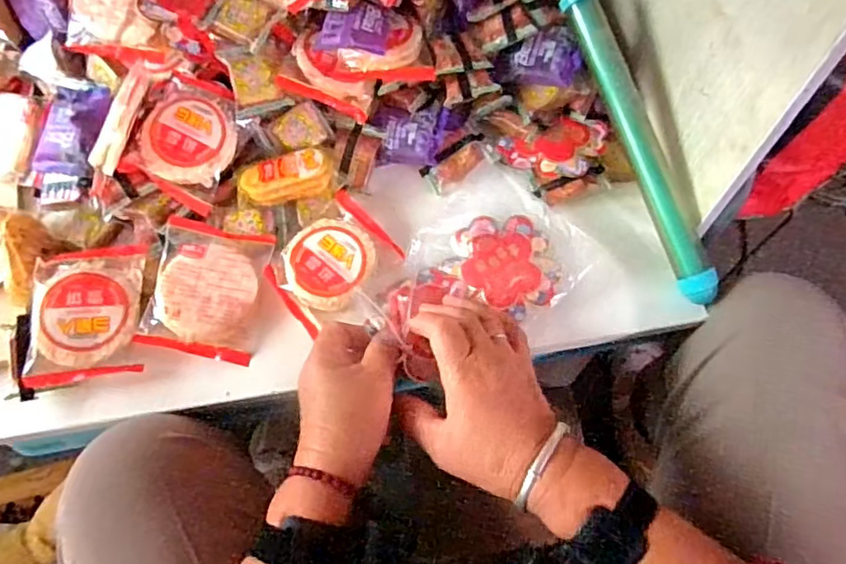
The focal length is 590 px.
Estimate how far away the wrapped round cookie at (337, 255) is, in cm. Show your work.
Endpoints: (291, 311), (388, 228)
Physical size ≈ 10.8 cm
Size in the image = √((388 − 291)² + (311 − 228)²) = 128 px
Distance from the camera = focal length × physical size / size in the image = 590 × 10.8 / 128 = 49.8 cm
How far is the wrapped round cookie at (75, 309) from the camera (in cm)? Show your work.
Endpoints: (83, 250), (83, 380)
Physical size ≈ 10.7 cm
Size in the image = 380 − 250 = 130 px
Distance from the camera = focal length × physical size / size in the image = 590 × 10.7 / 130 = 48.6 cm
